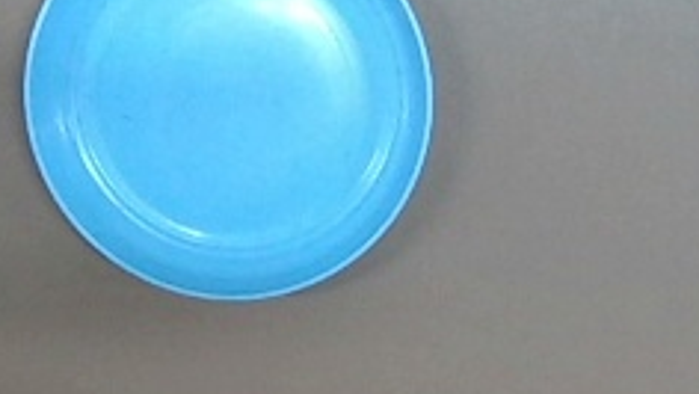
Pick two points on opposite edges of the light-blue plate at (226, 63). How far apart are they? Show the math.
Actual span ≈ 19.7 cm
Edge pixels: (25, 94), (430, 94)
Span in the image = 430 − 25 = 405 px
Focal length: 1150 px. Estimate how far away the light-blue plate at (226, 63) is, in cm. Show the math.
Depth = focal length × actual span ÷ span in the image = 1150 × 19.7 ÷ 405 = 55.9 cm
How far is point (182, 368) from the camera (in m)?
0.614
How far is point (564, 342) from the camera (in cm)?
61.4
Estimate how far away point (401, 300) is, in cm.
60.6
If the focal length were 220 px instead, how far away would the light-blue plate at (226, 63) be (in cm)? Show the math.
Depth = focal length × actual span ÷ span in the image = 220 × 19.7 ÷ 405 = 10.7 cm
